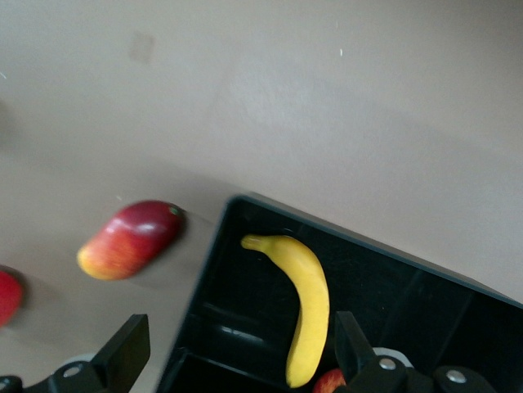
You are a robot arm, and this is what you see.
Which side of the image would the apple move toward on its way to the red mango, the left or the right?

left

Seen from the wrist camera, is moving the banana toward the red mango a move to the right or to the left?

left

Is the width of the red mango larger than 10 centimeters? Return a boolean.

false

